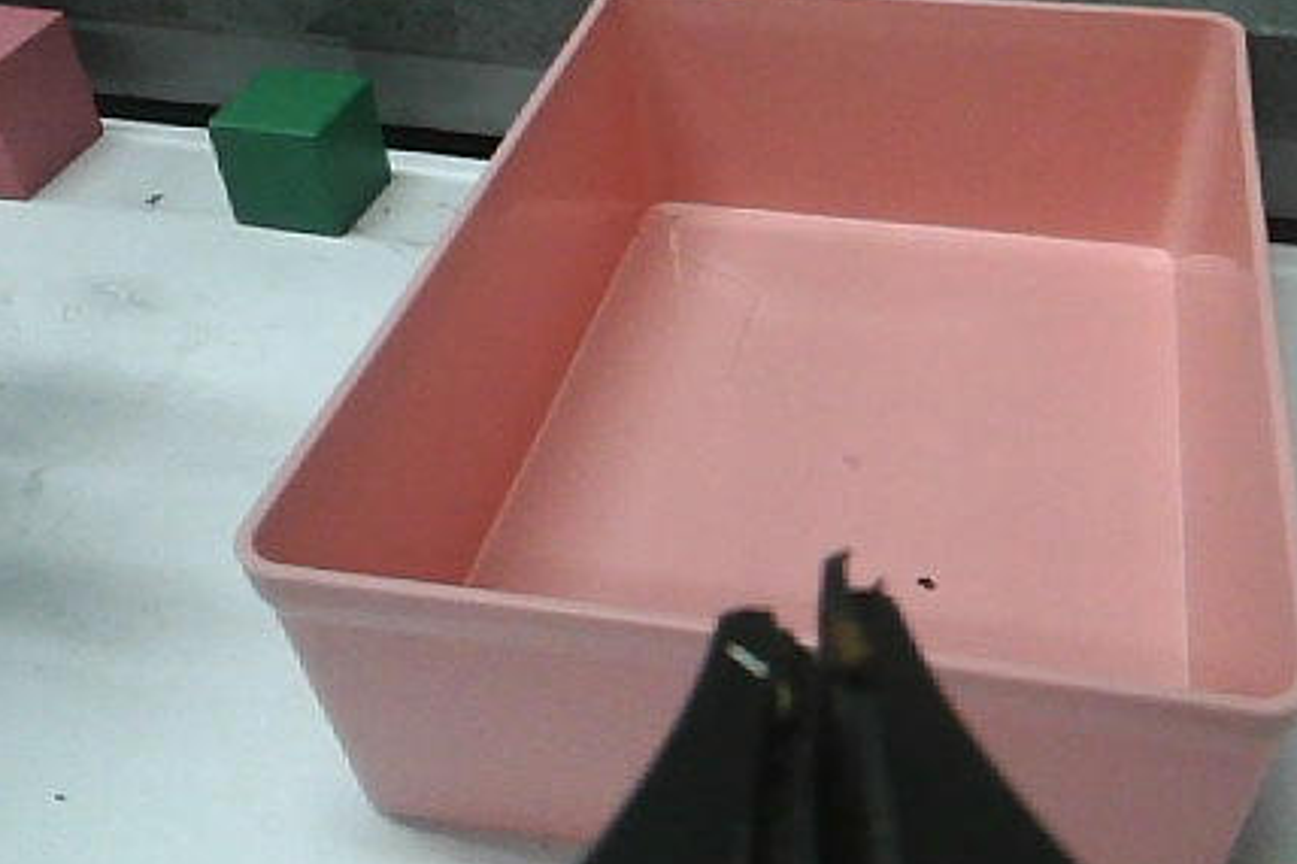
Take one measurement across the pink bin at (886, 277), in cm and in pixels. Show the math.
Actual span ≈ 23.5 cm
Edges: (366, 352), (1293, 487)
Span in the image = √((1293 - 366)² + (487 - 352)²) = 937 px
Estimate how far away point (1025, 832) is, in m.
0.081
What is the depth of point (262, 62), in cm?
66.4
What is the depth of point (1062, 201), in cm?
59.0
